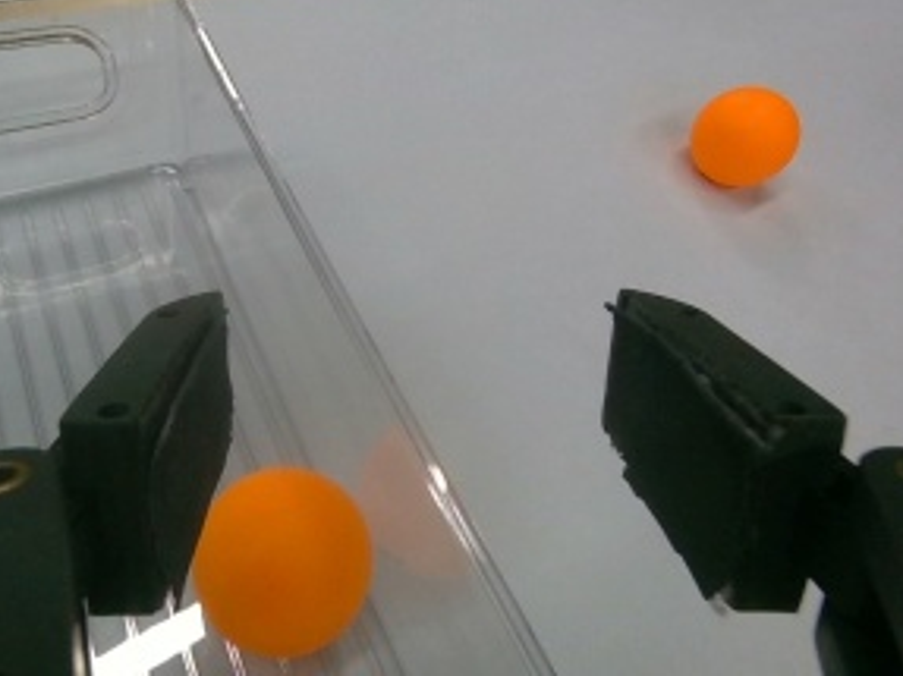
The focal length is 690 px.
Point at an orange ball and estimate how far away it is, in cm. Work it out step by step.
Position in the image: (747, 124)
Edge pixels: (723, 93), (766, 177)
Apparent span = √((766 − 723)² + (177 − 93)²) = 94 px
True span ≈ 3.8 cm
Distance = focal length × true span / apparent span = 690 × 3.8 / 94 = 27.9 cm
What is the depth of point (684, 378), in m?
0.079
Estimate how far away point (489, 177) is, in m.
0.273
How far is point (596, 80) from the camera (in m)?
0.322
